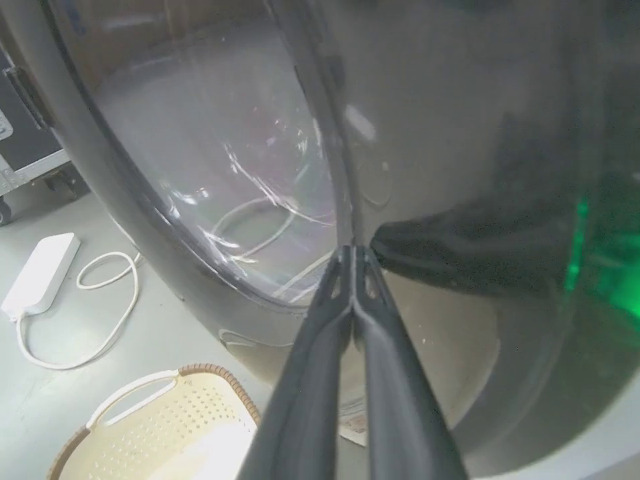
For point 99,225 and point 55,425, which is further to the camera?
point 99,225

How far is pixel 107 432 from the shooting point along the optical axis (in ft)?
1.381

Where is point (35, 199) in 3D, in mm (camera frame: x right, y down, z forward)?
(-938, -135, 1111)

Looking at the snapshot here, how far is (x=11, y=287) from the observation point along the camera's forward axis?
0.822 meters

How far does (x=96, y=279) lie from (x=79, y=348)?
7.57 inches

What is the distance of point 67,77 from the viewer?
28.8cm

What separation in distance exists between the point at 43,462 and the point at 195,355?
0.886ft

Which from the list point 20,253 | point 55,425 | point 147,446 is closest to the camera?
point 147,446

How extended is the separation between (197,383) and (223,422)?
0.110 m

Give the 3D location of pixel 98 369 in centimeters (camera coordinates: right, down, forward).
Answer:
(-41.8, 24.5, 63.4)

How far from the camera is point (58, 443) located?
544mm

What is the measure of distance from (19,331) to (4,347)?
0.039 m

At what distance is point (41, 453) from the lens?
21.05 inches

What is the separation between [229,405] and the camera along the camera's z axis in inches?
19.53

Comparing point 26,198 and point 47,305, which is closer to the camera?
point 47,305

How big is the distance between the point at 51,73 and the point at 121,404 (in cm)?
38.1

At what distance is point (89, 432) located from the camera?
40.5cm

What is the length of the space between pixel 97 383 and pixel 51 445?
109 millimetres

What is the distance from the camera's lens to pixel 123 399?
0.427 metres

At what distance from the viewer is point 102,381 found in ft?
2.018

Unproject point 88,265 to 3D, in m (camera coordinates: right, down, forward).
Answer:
(-0.579, 0.063, 0.846)

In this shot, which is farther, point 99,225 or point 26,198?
point 26,198

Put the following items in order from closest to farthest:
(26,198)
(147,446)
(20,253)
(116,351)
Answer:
1. (147,446)
2. (116,351)
3. (20,253)
4. (26,198)
